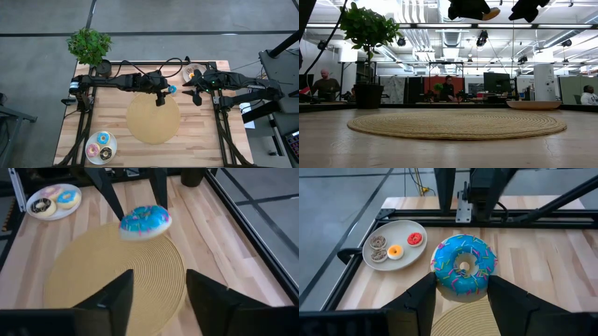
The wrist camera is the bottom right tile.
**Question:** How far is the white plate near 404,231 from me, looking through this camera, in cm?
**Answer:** It's 50.8 cm away.

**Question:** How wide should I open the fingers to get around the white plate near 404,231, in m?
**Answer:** That'd be about 0.198 m.

